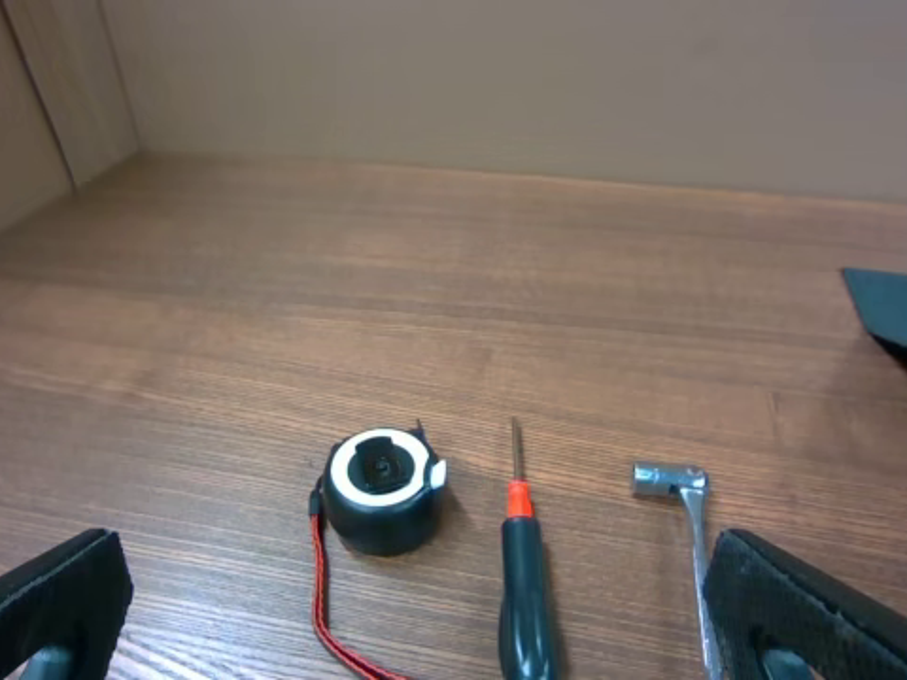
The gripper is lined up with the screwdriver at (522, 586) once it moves 0.039 m to the right and 0.121 m down.
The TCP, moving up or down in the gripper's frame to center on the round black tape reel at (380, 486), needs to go 0.102 m down.
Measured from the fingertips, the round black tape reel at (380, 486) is 0.175 m away.
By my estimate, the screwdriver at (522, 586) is 0.242 m from the camera.
